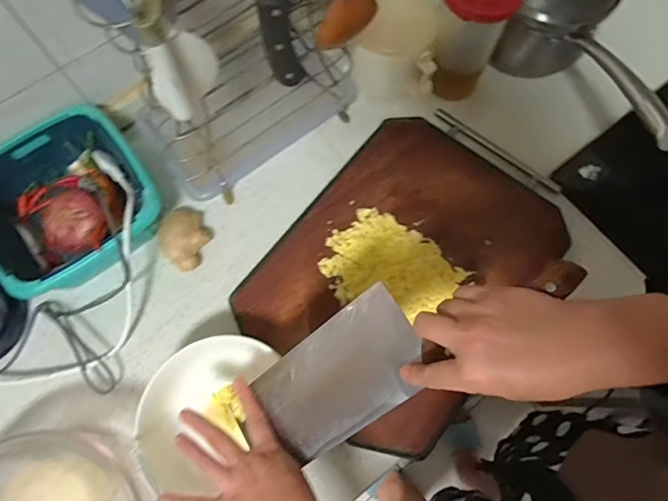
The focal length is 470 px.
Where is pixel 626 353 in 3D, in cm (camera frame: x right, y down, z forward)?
(17.4, 6.1, 27.7)

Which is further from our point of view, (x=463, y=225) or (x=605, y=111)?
(x=605, y=111)

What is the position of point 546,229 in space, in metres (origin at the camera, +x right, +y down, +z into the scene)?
(0.273, -0.027, 0.602)

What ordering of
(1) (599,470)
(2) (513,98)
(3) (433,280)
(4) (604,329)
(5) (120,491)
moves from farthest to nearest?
(2) (513,98)
(3) (433,280)
(5) (120,491)
(1) (599,470)
(4) (604,329)

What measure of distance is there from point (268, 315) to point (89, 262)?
0.226 m

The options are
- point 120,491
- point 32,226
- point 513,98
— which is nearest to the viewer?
point 120,491

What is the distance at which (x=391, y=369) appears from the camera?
1.242 ft

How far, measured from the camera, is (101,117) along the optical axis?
0.593m

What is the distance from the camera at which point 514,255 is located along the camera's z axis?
1.920ft

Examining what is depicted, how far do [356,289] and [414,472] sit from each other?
788mm

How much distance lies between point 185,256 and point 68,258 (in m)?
0.168

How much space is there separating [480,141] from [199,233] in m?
0.403

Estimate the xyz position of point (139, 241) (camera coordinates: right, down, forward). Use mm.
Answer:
(-248, -12, 597)

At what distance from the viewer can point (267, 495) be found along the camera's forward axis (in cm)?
37.2

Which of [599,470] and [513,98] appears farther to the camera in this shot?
[513,98]

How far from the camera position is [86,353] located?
1.897 ft

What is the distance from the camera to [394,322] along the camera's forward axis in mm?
379

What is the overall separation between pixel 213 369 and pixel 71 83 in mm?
404

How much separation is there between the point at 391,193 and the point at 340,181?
0.070m

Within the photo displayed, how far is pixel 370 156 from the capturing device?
63.4cm

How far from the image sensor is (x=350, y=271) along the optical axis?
1.902 ft

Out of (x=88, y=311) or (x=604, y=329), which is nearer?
(x=604, y=329)

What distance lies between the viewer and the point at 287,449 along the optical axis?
42.0cm
